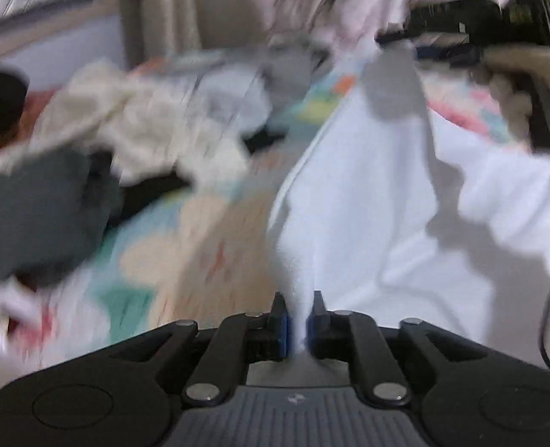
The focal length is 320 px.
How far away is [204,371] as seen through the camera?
2.69 inches

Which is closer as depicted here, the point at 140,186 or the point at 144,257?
the point at 144,257

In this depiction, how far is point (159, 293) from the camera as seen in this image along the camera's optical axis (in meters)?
0.241

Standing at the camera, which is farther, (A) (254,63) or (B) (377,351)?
(A) (254,63)

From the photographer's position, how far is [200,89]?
45.1cm

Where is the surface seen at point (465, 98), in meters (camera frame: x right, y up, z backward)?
(0.451, 0.304, -0.626)

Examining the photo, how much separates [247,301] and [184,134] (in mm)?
231

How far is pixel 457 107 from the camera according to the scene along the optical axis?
565 millimetres

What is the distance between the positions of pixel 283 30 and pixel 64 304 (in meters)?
0.973

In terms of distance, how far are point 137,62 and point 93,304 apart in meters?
1.158

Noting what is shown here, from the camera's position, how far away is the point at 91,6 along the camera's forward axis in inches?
30.75

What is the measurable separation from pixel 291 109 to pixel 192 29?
0.882 m

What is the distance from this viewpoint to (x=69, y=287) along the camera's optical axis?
0.236 meters

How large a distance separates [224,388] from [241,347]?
2.0cm

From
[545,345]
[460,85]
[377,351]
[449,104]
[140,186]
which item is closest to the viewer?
[377,351]

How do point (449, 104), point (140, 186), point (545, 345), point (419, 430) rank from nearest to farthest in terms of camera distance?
point (419, 430) → point (545, 345) → point (140, 186) → point (449, 104)

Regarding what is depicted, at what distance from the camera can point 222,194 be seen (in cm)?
33.6

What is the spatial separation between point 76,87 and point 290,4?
78.1 centimetres

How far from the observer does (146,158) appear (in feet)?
1.142

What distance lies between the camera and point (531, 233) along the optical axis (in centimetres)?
28.3

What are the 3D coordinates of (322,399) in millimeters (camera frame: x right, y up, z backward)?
(10, -37, -59)

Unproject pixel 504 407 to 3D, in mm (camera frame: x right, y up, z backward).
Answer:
(46, -37, -44)
